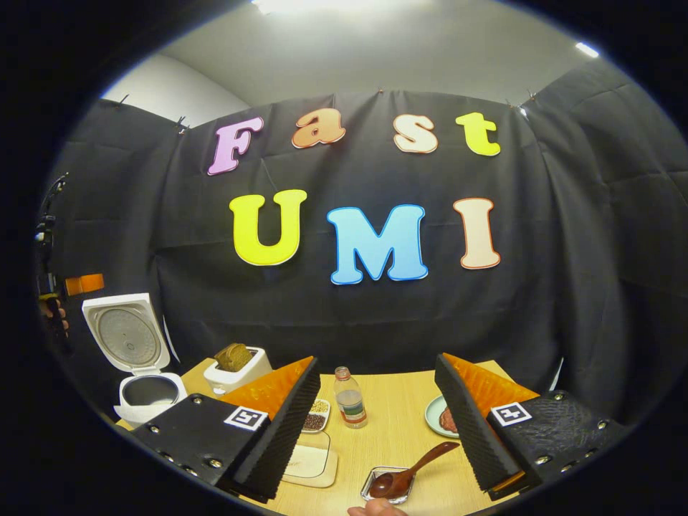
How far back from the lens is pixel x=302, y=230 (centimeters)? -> 84.3
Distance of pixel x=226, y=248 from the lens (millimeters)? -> 864
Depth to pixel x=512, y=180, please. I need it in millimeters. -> 750
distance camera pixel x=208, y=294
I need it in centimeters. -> 86.5
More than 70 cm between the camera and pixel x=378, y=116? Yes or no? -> yes
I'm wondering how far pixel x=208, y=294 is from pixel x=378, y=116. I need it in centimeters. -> 115.0
